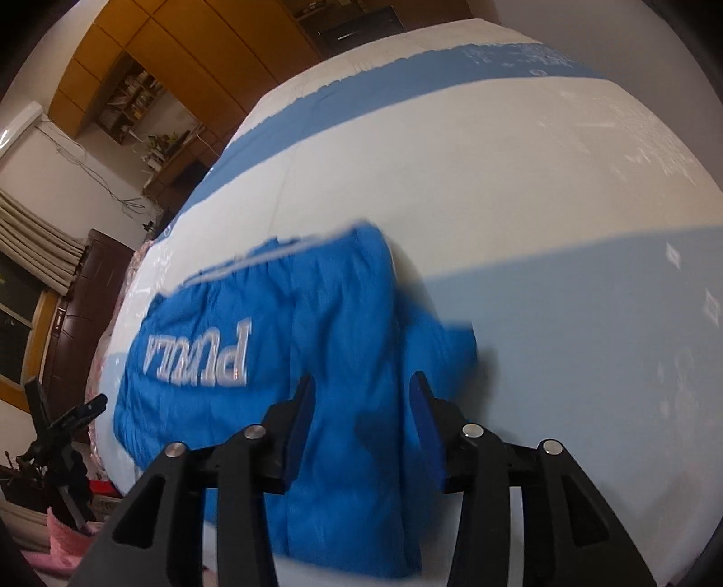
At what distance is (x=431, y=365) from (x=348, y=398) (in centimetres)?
5.0

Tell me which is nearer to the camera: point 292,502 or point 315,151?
point 292,502

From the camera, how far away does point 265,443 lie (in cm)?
7.4

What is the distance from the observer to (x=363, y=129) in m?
0.33

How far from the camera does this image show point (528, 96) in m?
0.23

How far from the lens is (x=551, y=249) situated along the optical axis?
0.544ft

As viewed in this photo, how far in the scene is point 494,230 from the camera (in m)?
0.19

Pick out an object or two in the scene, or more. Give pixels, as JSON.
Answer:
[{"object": "dark tripod", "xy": [50, 434]}]

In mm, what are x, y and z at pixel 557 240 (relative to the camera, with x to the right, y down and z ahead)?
(143, -50, 166)

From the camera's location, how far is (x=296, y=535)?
0.12 m

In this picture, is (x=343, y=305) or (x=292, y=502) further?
(x=343, y=305)

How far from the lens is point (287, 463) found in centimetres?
7.0

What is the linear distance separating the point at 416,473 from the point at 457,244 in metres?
0.16

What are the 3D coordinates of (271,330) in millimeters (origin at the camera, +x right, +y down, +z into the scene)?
(-65, 15, 191)

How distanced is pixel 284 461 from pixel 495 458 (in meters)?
0.06

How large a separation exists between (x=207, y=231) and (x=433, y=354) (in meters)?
0.44

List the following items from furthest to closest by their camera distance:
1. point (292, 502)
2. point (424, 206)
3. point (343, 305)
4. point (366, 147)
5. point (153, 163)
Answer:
point (153, 163)
point (366, 147)
point (424, 206)
point (343, 305)
point (292, 502)

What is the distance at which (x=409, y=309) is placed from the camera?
190mm
